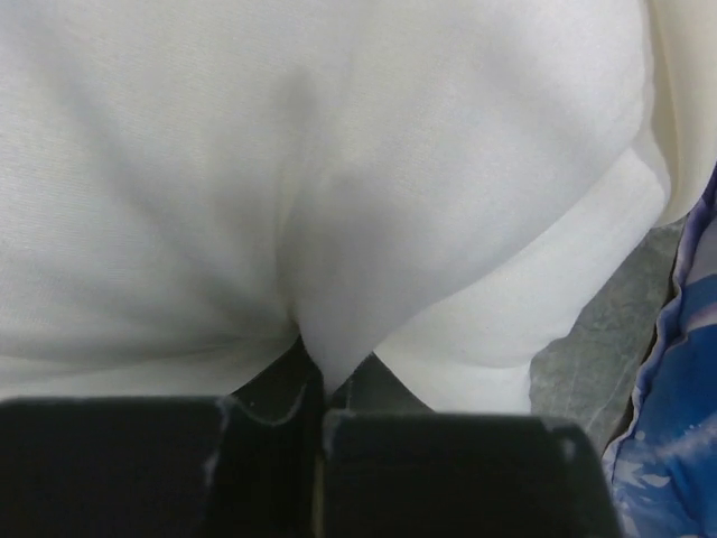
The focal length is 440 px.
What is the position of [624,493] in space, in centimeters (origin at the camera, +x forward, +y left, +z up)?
(44.1, -27.2, -22.6)

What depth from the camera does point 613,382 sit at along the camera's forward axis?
1.413 feet

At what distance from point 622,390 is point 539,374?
0.465 feet

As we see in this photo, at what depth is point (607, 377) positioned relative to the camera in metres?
0.423

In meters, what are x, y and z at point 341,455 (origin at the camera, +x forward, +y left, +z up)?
(0.031, 0.001, -0.013)

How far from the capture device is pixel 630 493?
0.438m

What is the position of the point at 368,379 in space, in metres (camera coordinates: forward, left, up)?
(0.090, -0.002, -0.022)

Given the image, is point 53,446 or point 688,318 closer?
point 53,446

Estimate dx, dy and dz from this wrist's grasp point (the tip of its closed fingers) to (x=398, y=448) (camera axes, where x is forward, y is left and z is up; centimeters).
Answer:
(-11.8, -0.9, 0.5)

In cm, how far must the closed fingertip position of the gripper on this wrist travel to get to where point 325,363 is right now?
5.0

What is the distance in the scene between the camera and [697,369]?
0.408 m

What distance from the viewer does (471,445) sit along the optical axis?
0.032 meters

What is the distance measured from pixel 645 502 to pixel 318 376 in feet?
1.643

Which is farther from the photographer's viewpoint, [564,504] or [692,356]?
[692,356]

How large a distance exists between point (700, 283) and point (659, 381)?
0.108 m

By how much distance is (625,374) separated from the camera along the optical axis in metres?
0.440

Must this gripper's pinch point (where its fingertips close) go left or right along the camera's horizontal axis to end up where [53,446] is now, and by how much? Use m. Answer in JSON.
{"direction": "left", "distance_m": 0.016}

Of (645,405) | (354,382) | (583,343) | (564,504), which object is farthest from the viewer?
(645,405)

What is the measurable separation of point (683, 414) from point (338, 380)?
0.453m

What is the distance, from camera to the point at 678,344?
0.435 m

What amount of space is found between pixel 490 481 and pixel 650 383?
520mm

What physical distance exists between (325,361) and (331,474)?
0.233 ft

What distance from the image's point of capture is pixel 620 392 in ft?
1.441

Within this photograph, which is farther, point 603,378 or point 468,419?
point 603,378

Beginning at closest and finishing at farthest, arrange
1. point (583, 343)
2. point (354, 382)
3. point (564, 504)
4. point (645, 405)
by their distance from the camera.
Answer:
point (564, 504), point (354, 382), point (583, 343), point (645, 405)

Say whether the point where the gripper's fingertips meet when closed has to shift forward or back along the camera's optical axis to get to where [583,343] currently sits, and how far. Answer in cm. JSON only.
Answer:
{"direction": "forward", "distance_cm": 24.6}

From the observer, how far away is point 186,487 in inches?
1.21
